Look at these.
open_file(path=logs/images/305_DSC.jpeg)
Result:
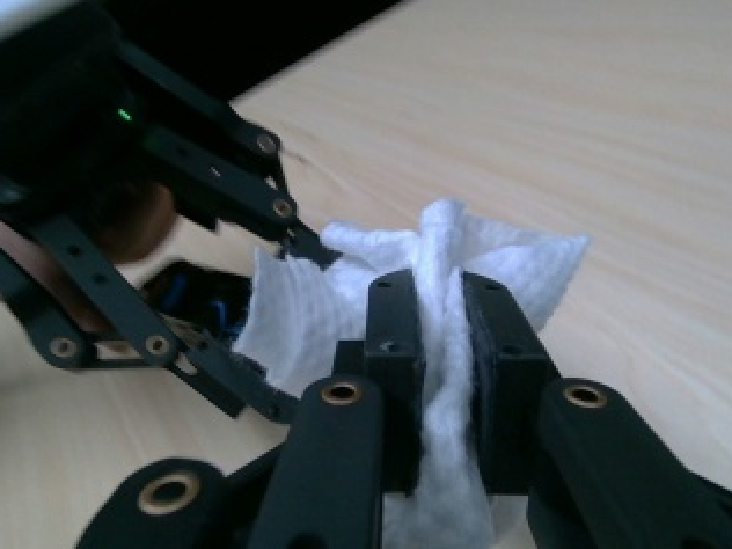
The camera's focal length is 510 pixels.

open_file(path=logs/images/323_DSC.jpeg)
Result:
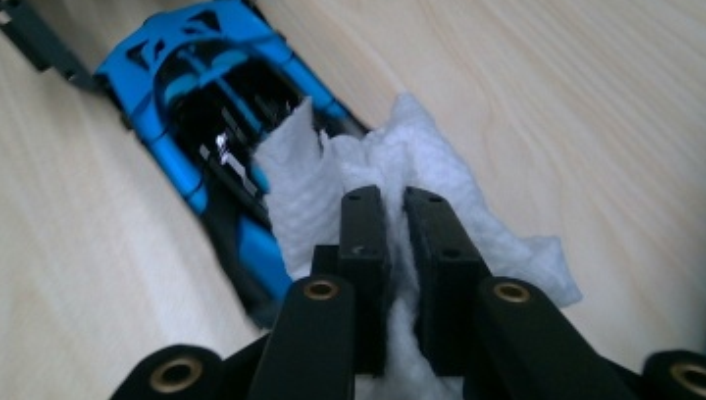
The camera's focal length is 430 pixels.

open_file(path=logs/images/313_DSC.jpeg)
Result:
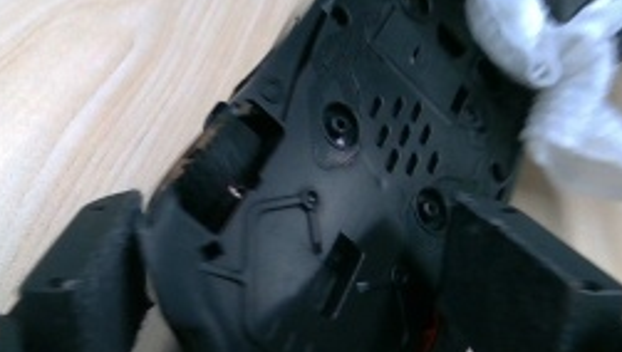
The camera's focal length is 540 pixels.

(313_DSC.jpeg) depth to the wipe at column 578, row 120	133 millimeters
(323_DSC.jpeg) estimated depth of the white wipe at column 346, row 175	97 millimeters
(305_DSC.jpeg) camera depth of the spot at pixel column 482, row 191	285 millimeters
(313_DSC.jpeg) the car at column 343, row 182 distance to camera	94 millimeters
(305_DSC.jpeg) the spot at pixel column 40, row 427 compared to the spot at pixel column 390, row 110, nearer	the spot at pixel column 40, row 427
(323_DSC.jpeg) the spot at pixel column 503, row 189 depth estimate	160 millimeters
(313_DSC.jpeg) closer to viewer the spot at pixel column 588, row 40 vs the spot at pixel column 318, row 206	the spot at pixel column 318, row 206
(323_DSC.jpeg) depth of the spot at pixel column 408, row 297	84 millimeters
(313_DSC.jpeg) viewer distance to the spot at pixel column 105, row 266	70 millimeters
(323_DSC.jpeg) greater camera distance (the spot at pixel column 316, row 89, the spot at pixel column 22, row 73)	the spot at pixel column 22, row 73
